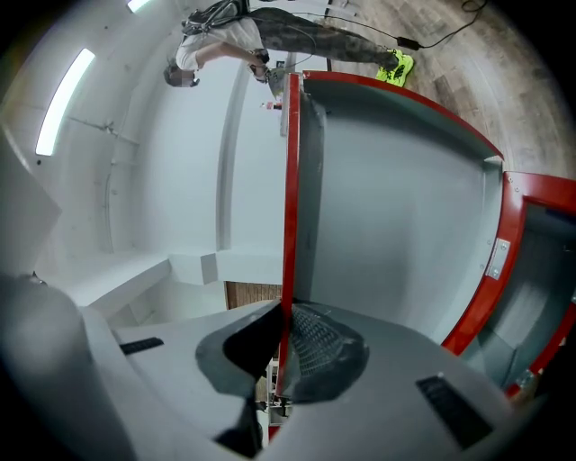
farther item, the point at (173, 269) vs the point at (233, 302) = the point at (233, 302)
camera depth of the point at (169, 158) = 1.4 metres
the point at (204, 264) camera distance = 1.5 metres
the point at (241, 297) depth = 2.0 metres
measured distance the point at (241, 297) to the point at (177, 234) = 1.3 metres
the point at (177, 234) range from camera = 1.6 metres
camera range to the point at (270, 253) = 1.8 metres
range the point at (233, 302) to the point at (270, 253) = 1.1 metres
